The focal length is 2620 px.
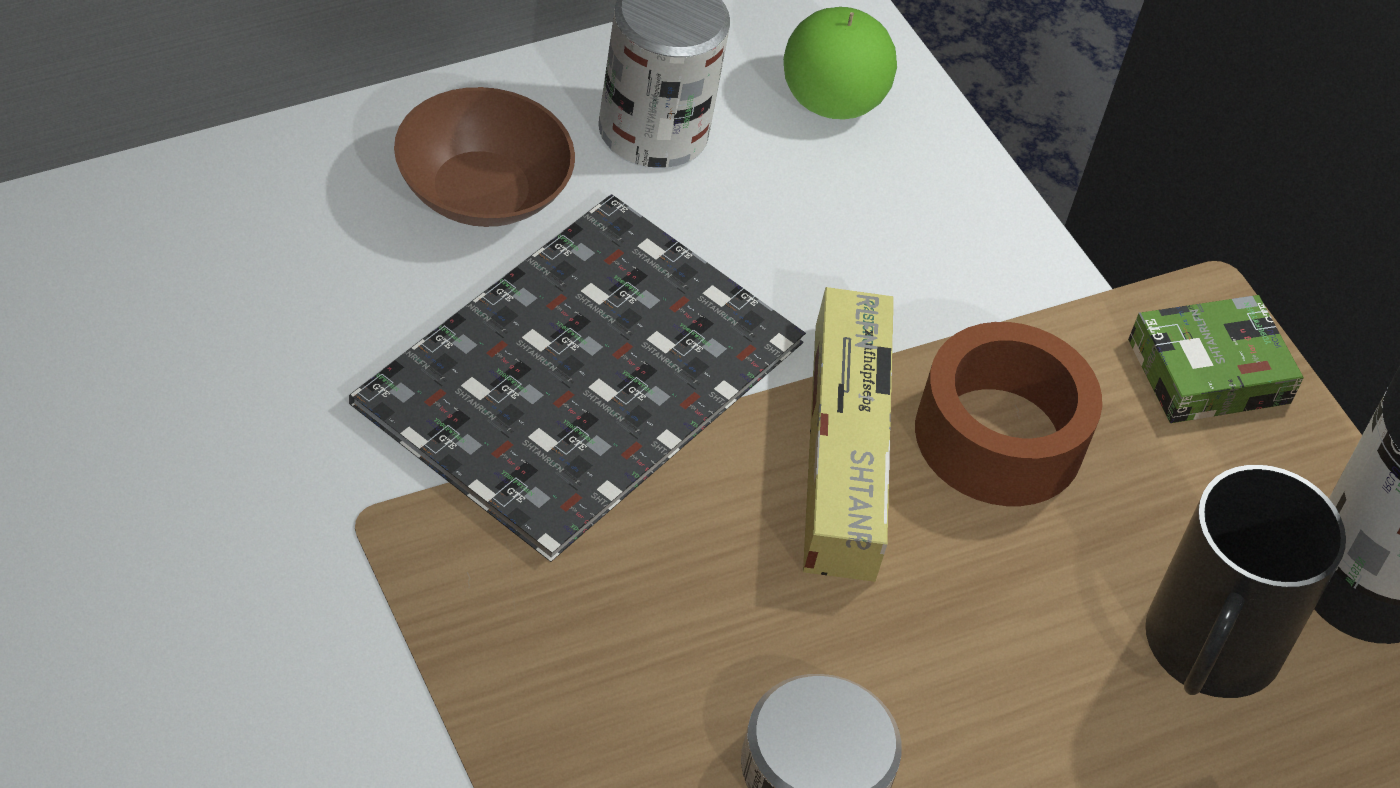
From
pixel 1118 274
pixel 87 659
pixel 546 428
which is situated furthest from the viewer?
pixel 1118 274

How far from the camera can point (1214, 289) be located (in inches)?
67.76

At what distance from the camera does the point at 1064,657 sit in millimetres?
1520

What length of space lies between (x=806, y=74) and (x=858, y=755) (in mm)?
515

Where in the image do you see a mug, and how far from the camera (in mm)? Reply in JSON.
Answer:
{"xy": [1234, 608], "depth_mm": 1434}

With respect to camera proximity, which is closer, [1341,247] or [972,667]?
[972,667]

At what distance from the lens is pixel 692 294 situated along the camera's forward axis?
5.398 ft

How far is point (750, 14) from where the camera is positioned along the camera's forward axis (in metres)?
1.831

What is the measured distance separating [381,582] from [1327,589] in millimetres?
555

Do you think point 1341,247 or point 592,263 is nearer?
point 592,263

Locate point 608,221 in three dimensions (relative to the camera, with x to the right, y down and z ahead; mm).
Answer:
(-59, -110, 1675)

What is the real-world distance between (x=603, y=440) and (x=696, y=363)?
8.6 cm

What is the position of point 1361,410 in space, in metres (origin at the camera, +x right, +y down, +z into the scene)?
(0.515, 0.013, 2.040)

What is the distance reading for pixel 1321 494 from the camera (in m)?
1.474

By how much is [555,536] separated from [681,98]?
32.2 centimetres

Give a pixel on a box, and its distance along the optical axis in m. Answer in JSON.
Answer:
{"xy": [849, 436], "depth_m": 1.552}

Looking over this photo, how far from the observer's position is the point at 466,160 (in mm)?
1702

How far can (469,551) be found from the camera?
151.2 cm

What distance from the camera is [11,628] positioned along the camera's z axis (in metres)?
1.441
